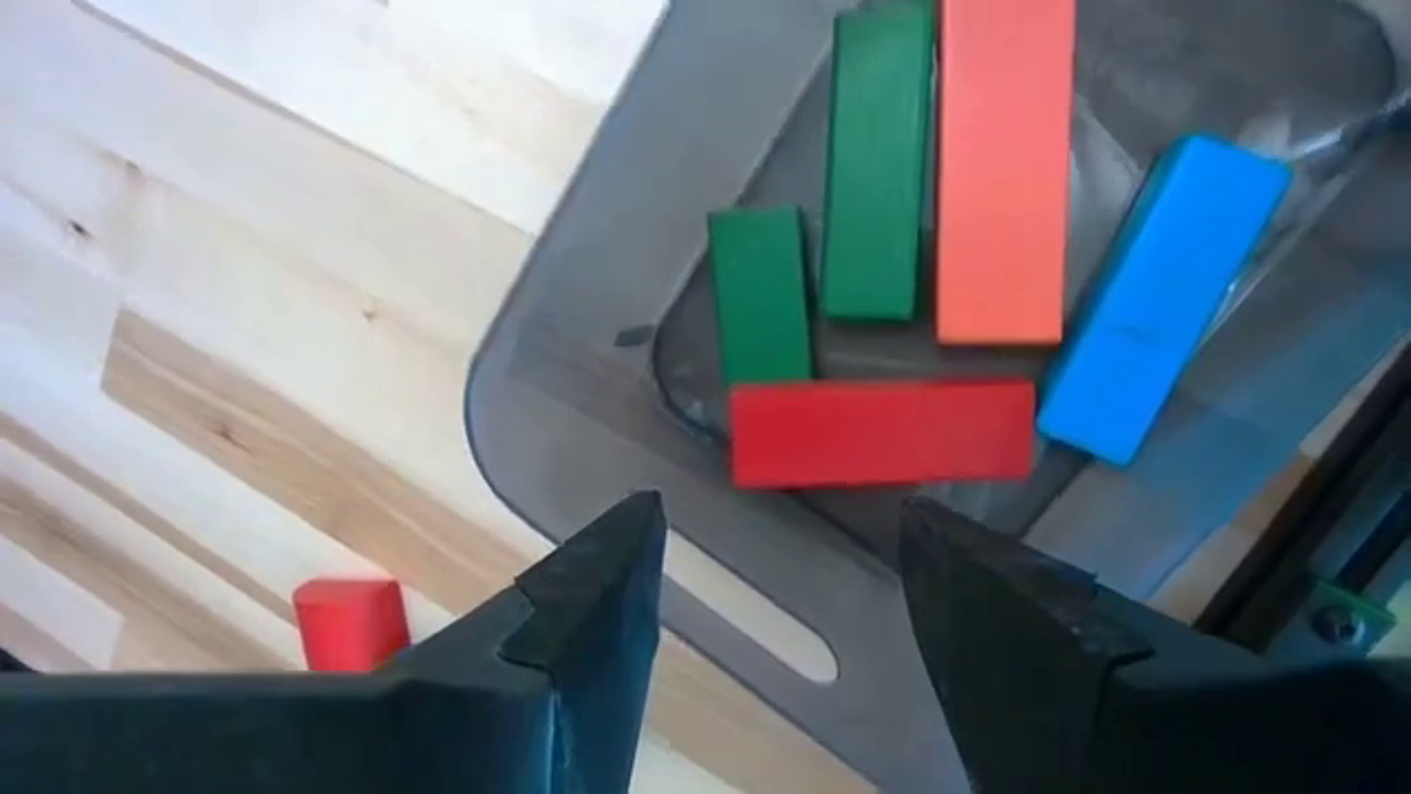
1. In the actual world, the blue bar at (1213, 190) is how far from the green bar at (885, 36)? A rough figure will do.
Approximately 3 in
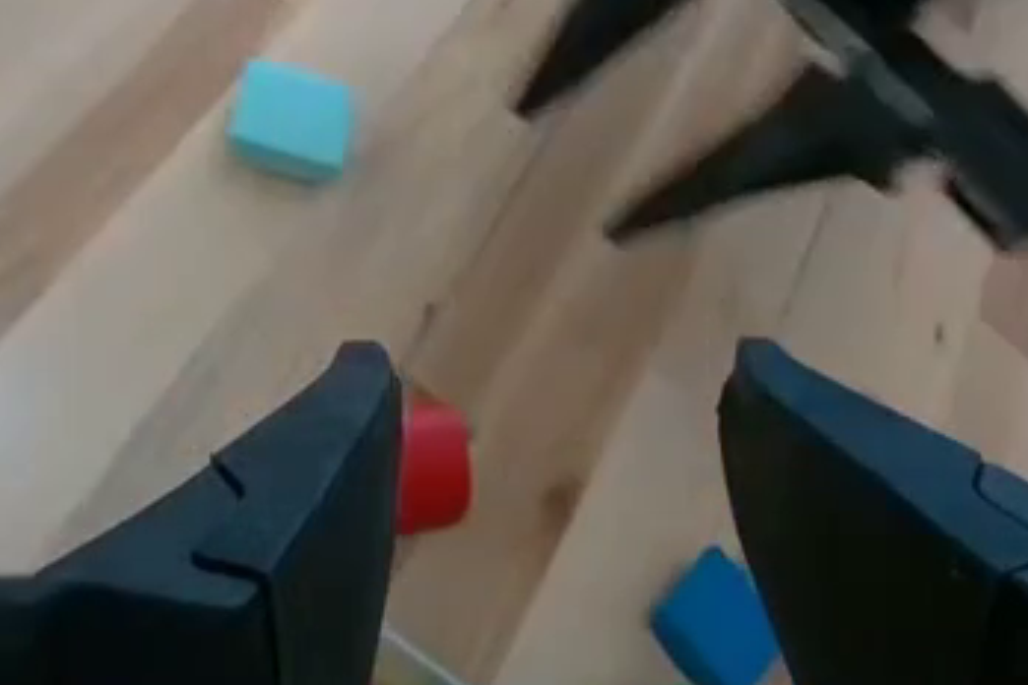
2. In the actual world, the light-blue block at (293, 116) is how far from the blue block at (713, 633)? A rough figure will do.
Approximately 8 in
